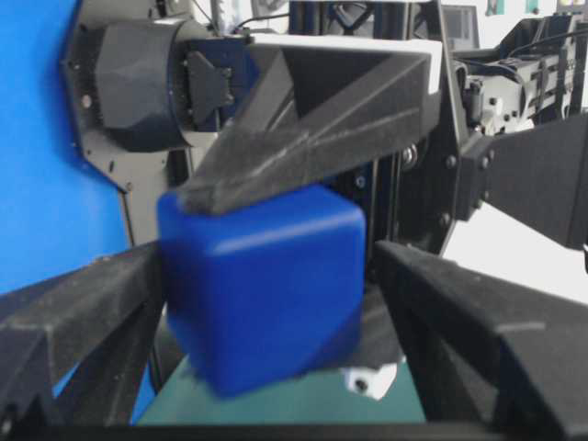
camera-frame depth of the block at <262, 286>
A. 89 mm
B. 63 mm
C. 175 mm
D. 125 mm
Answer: D. 125 mm
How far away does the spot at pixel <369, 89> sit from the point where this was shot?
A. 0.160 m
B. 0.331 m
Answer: A. 0.160 m
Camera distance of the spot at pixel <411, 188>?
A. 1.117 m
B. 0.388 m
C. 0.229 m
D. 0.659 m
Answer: C. 0.229 m
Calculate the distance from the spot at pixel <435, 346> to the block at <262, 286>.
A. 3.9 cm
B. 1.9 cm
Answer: A. 3.9 cm
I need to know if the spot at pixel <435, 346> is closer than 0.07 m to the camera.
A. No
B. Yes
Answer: A. No
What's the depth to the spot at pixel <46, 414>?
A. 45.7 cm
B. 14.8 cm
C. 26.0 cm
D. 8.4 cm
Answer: D. 8.4 cm
